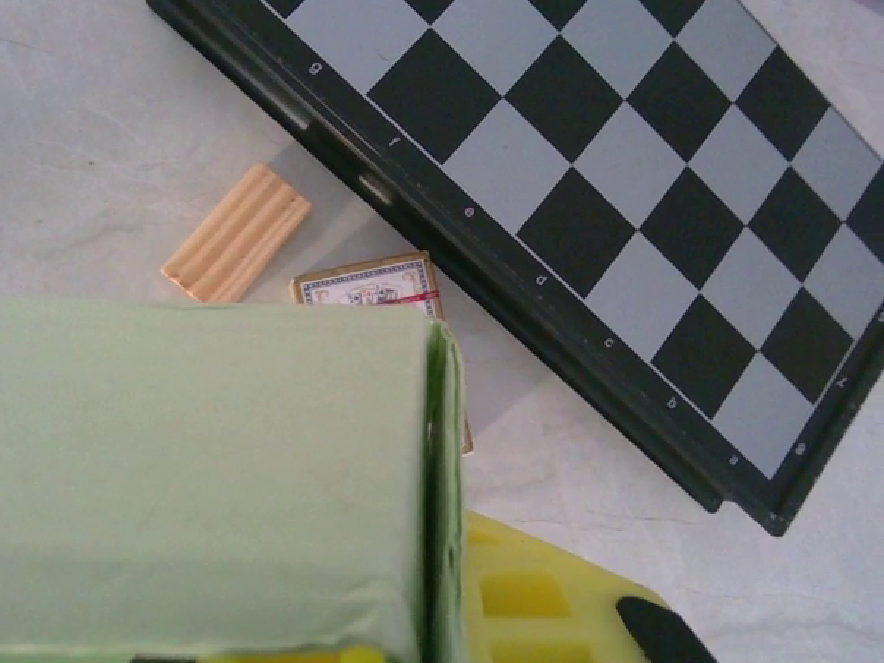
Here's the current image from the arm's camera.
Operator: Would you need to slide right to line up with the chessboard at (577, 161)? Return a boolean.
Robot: True
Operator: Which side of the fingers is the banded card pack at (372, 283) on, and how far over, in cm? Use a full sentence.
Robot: The left/right gap between the gripper fingers and the banded card pack at (372, 283) measures 1.7 cm left.
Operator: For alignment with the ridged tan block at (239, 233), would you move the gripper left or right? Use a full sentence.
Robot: With the gripper as reference, the ridged tan block at (239, 233) sits to the left.
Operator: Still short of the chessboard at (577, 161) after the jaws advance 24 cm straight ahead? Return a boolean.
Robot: False
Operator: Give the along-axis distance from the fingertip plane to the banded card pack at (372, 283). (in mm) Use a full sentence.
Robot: Along the tool axis, the banded card pack at (372, 283) sits beyond the tool tip by 152 mm.
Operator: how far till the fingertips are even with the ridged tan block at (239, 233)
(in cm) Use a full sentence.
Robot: The fingertips would come level with the ridged tan block at (239, 233) after a forward move of 15.4 cm.
